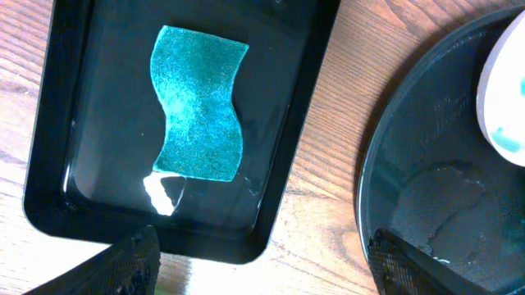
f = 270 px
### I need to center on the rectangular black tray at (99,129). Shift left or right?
left

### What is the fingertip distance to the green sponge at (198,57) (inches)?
6.2

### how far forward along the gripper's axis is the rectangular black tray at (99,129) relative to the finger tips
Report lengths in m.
0.135

